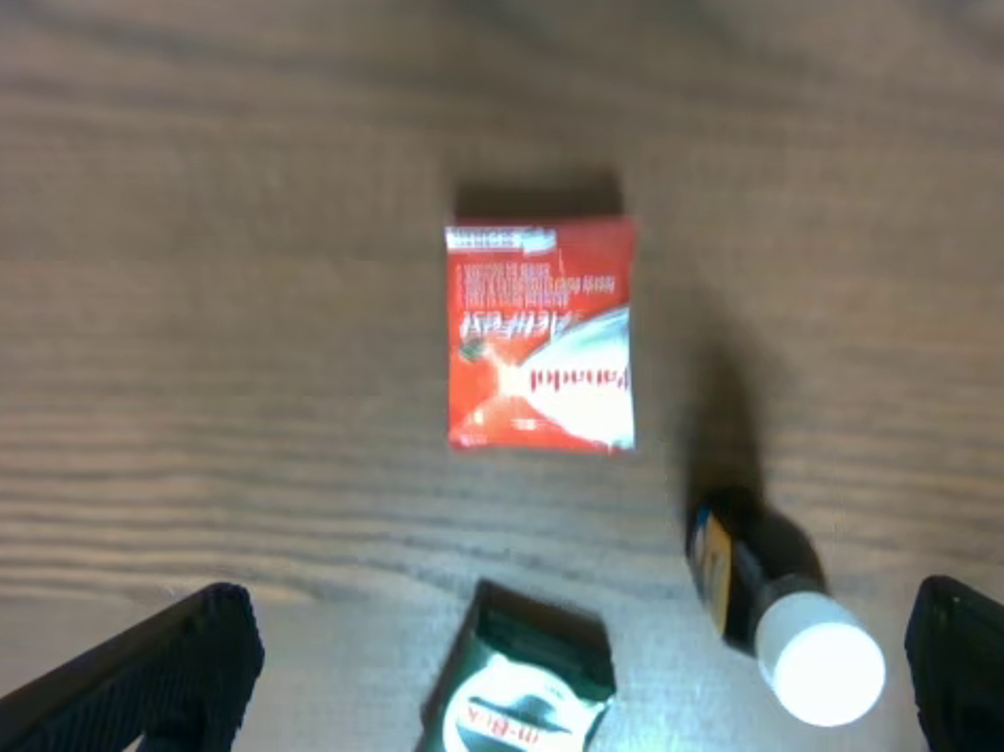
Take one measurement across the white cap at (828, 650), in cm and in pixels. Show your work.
True size ≈ 2.9 cm
Opposite edges: (776, 693), (860, 625)
Size in pixels = sqrt((860 - 776)^2 + (693 - 625)^2) = 108 px
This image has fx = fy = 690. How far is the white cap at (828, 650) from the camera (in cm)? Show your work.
Distance = focal length * true size / size in pixels = 690 * 2.9 / 108 = 18.5 cm
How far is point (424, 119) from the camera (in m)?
0.277
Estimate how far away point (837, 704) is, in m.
0.185
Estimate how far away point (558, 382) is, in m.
0.251
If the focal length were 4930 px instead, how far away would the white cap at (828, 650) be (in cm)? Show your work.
Distance = focal length * true size / size in pixels = 4930 * 2.9 / 108 = 132.4 cm
